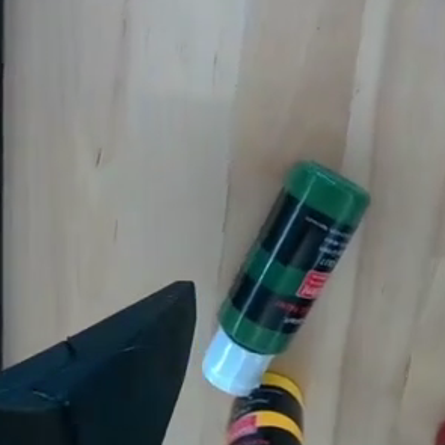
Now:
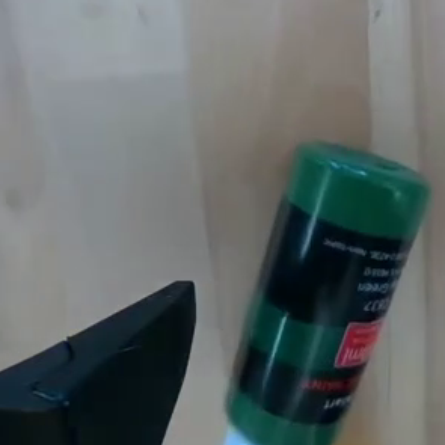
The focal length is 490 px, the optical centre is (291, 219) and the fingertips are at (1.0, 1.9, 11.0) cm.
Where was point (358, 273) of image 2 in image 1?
[321, 240]
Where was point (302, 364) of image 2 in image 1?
[276, 289]
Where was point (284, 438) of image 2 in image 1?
[256, 338]
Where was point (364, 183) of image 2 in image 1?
[333, 188]
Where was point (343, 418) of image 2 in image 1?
[294, 333]
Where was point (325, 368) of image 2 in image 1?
[289, 295]
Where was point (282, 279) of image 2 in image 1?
[274, 236]
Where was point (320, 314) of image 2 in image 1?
[293, 260]
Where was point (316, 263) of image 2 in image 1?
[297, 229]
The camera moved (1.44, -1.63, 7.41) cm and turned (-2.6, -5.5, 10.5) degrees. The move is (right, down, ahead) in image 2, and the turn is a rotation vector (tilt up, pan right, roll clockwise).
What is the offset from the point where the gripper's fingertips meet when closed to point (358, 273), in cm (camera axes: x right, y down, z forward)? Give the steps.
Match in image 1: (321, 240)
Lens distortion: small
With the camera's turn undone = (321, 240) rotated by (2.6, 5.5, -10.5) degrees = (370, 208)
Parallax in y = 208 − 273 = -65 px
Pixels from centre = 208 − 219 = -11 px
Depth = (focal length × move down − pixels from centre × move ahead) / parallax = (490 × (-1.63) − (-11) × 7.41) / (-65) = (-798.7 − (-81.51)) / (-65) = -717.19 / (-65) = 11.0 cm
Right of the camera = (x − centre x) × depth / focal length = (358 − 291) × 11.0 / 490 = 1.5 cm
Down from the camera = (y − centre y) × depth / focal length = (273 − 219) × 11.0 / 490 = 1.2 cm
From the fingertips = (right, down, depth) − fingertips = (1.5, 1.2, 11.0) − (1.0, 1.9, 11.0) = (0.5, -0.7, 0.0) cm
Would the fingertips close on that exact spot? yes
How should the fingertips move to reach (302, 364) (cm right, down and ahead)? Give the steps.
Match in image 1: (276, 289)
Lens distortion: small
With the camera's turn undone = (276, 289) rotated by (2.6, 5.5, -10.5) degrees = (334, 264)
Parallax in y = 264 − 364 = -100 px
Pixels from centre = 264 − 219 = 45 px
Depth = (focal length × move down − pixels from centre × move ahead) / parallax = (490 × (-1.63) − 45 × 7.41) / (-100) = (-798.7 − 333.45) / (-100) = -1132.15 / (-100) = 11.3 cm
Right of the camera = (x − centre x) × depth / focal length = (302 − 291) × 11.3 / 490 = 0.3 cm
Down from the camera = (y − centre y) × depth / focal length = (364 − 219) × 11.3 / 490 = 3.3 cm
From the fingertips = (right, down, depth) − fingertips = (0.3, 3.3, 11.3) − (1.0, 1.9, 11.0) = (-0.7, 1.4, 0.3) cm
Would the fingertips close on that exact spot? maybe
